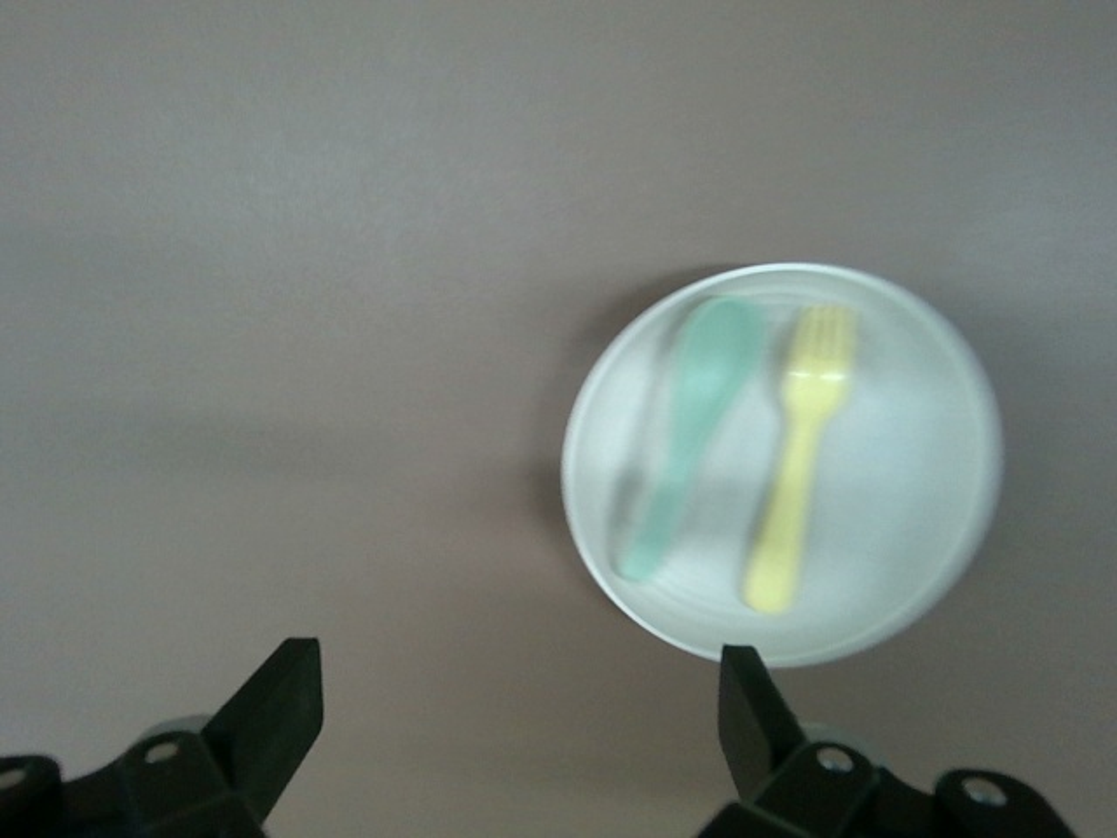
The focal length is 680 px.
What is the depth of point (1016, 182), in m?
0.306
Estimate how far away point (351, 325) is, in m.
0.335
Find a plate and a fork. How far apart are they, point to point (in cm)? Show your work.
Plate: pixel (910, 454), depth ~ 33.3 cm
Fork: pixel (821, 358), depth ~ 31.7 cm
Offset in the image plane ~ 6.8 cm
Depth offset = 33.3 - 31.7 = 1.6 cm
Total distance = sqrt(offset in the image plane**2 + depth offset**2) = sqrt(6.8**2 + 1.6**2) = 7.0 cm
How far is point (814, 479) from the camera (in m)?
0.339
